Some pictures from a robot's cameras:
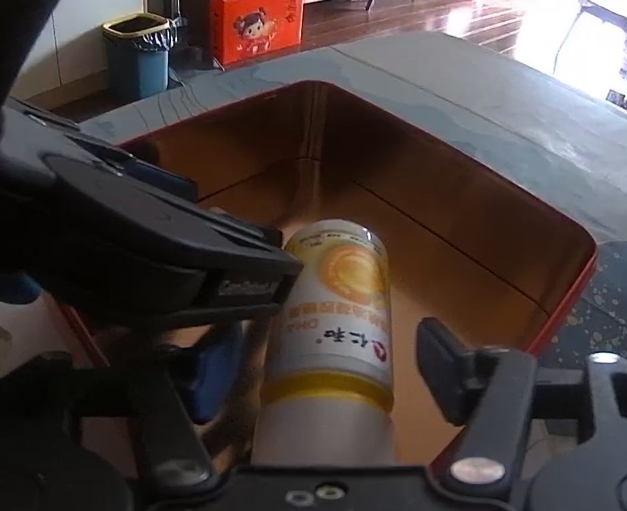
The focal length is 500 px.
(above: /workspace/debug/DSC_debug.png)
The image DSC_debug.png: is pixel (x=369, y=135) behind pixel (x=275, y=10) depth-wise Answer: No.
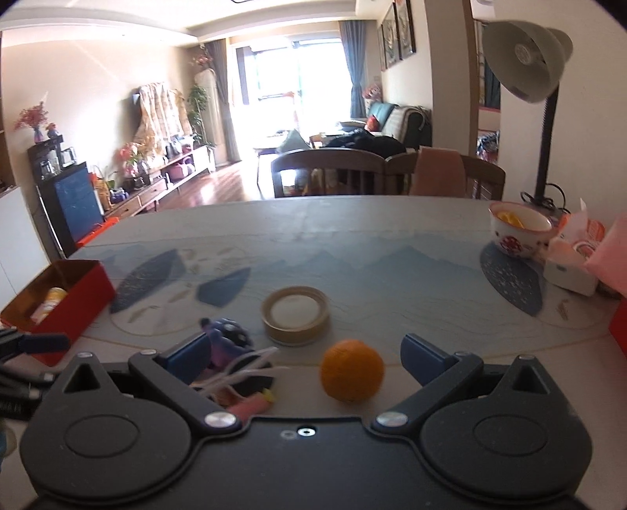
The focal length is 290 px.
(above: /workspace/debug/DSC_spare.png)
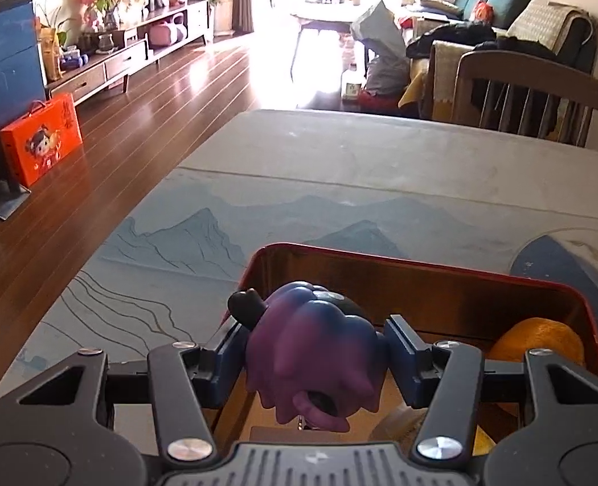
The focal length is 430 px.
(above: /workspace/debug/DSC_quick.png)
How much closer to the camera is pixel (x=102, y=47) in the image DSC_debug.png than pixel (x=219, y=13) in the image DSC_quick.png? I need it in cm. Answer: 227.6
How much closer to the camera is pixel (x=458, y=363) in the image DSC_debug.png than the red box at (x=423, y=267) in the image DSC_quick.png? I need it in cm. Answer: 11.1
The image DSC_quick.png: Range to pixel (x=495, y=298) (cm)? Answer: 21.2
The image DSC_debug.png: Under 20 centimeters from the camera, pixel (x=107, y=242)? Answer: Yes.
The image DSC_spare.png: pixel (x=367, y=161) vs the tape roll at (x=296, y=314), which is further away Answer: pixel (x=367, y=161)
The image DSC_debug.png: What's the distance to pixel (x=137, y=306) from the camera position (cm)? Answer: 10.0
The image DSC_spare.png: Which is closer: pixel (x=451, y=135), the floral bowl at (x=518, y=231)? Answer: floral bowl at (x=518, y=231)
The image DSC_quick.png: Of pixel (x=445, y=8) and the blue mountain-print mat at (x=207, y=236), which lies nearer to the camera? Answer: blue mountain-print mat at (x=207, y=236)
